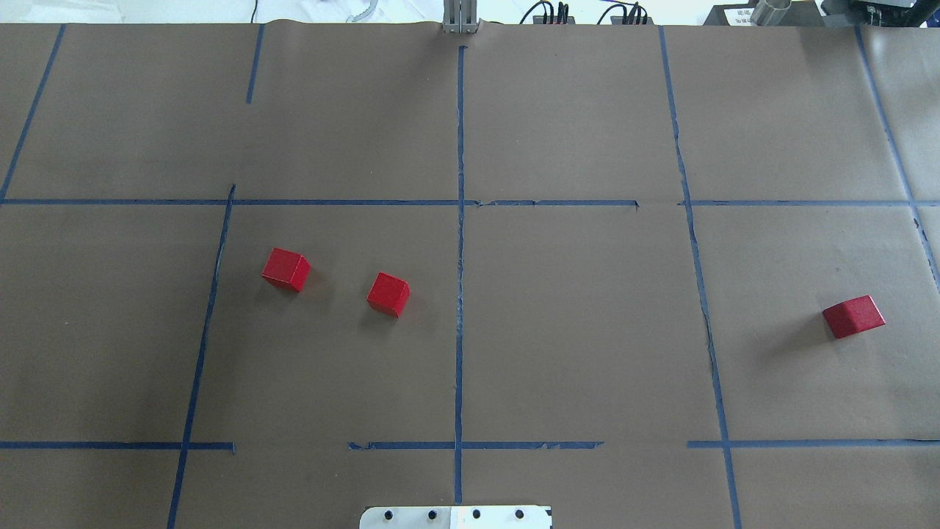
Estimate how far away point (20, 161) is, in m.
0.919
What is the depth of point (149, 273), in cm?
85.2
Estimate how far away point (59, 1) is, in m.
1.168
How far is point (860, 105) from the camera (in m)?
0.980
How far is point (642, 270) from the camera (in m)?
0.857
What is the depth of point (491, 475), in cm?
74.0
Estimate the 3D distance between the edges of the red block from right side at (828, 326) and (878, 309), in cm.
7.1
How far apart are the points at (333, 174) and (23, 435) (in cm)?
60.5
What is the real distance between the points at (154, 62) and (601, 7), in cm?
95.8
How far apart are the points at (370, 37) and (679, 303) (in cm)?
77.4
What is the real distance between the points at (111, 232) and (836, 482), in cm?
120.4
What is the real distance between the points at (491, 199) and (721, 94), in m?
0.499
